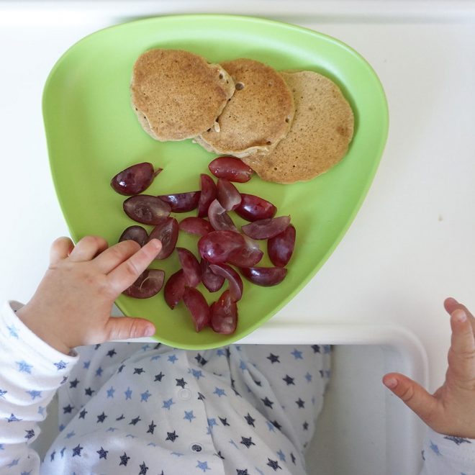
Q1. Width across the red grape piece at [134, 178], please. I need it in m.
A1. 0.017

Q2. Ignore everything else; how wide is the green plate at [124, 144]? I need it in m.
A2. 0.205

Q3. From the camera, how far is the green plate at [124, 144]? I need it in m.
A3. 0.475

